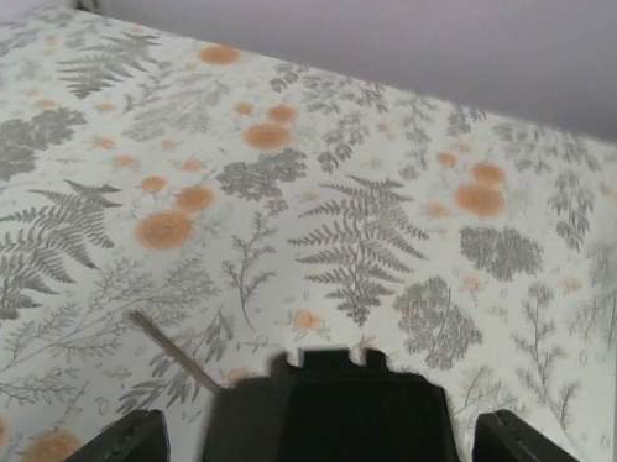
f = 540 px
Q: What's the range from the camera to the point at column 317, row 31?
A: 25.0 in
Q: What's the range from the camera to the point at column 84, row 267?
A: 14.4 in
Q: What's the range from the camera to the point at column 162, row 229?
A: 15.7 in
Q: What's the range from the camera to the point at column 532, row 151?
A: 19.6 in
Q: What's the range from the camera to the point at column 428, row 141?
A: 19.7 in
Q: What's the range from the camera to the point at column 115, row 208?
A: 16.2 in
